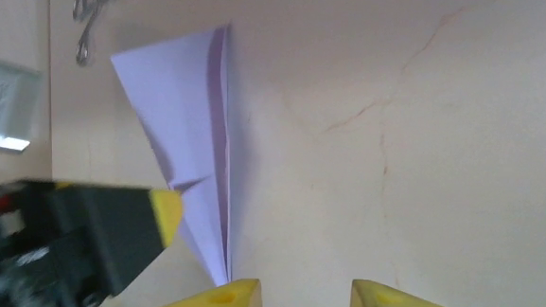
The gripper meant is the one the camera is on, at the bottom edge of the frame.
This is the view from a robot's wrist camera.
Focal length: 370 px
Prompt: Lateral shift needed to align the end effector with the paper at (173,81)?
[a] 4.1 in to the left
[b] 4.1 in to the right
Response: a

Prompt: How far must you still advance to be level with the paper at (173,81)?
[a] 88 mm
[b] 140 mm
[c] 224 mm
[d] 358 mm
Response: c

